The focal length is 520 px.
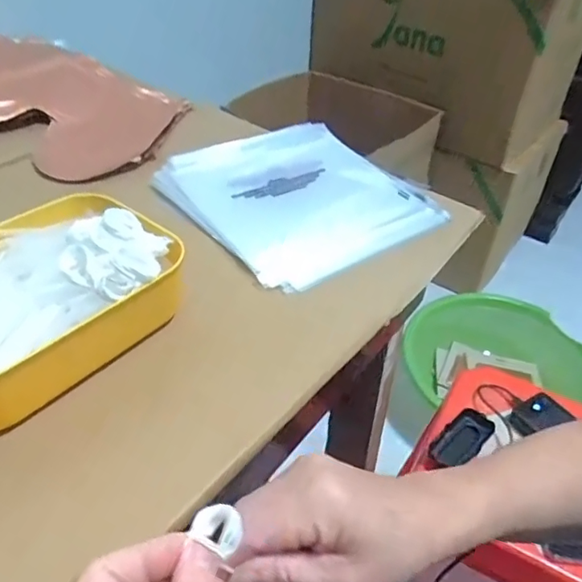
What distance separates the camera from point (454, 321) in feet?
4.97

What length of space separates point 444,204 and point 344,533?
1.312 feet

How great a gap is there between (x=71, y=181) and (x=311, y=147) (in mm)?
270

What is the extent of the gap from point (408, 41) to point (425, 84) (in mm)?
205

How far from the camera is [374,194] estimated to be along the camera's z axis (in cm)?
56.7

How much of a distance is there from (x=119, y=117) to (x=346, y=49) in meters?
1.12

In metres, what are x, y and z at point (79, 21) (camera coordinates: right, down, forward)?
(-0.700, -0.895, 1.749)

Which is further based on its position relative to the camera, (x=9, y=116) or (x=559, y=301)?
(x=559, y=301)

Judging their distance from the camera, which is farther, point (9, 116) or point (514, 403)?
point (514, 403)

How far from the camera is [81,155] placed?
2.019ft

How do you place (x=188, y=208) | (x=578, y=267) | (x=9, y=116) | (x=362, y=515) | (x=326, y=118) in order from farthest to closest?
(x=578, y=267) > (x=326, y=118) > (x=9, y=116) > (x=188, y=208) > (x=362, y=515)

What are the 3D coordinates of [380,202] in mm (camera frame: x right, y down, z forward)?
(98, -97, 570)

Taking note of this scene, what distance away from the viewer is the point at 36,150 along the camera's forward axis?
1.976ft

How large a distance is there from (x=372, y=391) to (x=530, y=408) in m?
0.28

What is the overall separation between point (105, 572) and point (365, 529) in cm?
12.1

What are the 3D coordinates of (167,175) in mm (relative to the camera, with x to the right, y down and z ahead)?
(-130, -122, 554)

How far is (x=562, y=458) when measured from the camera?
0.36 meters

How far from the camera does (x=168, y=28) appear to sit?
1.80m

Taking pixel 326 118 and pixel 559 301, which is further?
pixel 559 301

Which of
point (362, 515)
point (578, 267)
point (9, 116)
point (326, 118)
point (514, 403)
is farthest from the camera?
point (578, 267)

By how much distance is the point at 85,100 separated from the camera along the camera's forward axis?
662mm

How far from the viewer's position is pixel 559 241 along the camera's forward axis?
217.3 cm

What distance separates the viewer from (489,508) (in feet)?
1.02
